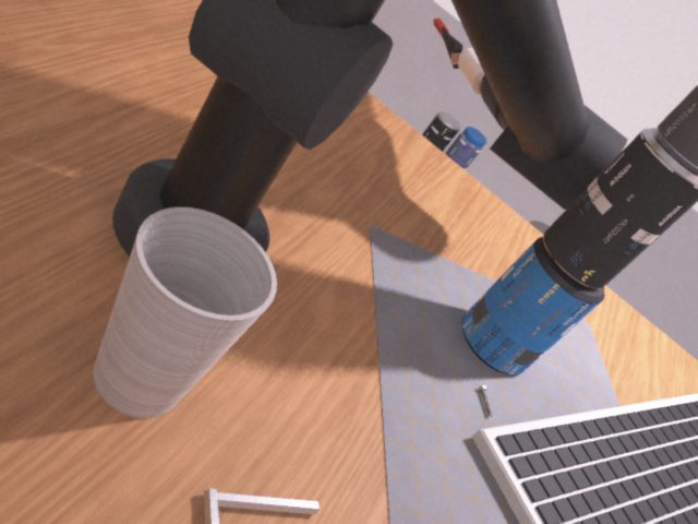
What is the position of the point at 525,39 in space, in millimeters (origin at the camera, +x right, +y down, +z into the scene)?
(120, -151, 495)

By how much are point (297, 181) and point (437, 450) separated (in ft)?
0.936

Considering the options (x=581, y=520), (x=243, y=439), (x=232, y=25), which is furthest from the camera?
(x=581, y=520)

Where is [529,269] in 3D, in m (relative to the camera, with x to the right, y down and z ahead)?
(0.148, 0.006, 0.597)

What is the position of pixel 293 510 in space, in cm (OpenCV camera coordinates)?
(-3.3, 14.7, 43.0)

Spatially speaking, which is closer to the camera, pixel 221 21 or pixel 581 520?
pixel 221 21

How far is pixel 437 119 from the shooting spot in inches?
67.43

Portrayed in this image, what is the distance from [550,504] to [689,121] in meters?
0.292

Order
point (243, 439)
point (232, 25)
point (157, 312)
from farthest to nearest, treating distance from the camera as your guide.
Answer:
point (243, 439) → point (232, 25) → point (157, 312)

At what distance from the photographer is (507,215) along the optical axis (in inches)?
34.56

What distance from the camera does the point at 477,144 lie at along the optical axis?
66.07 inches

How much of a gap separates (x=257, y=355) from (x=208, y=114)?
16.7cm

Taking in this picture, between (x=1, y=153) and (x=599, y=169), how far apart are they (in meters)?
0.482

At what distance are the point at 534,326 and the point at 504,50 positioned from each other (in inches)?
8.98

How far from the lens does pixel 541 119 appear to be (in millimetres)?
584

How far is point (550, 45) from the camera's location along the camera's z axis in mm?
513

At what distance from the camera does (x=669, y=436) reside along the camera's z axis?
68.7 cm

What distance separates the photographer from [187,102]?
67.9cm

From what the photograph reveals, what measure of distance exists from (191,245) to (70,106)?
0.804 feet

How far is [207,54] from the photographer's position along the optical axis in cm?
43.2

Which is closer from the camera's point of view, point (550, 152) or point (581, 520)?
point (581, 520)

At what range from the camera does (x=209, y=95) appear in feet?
1.515
